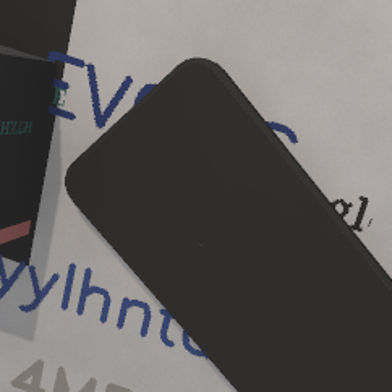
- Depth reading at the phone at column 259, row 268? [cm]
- Roughly 17.9 cm.
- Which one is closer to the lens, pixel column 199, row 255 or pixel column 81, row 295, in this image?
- Pixel column 199, row 255 is closer to the camera.
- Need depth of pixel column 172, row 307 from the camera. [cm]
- It's roughly 19.3 cm from the lens.
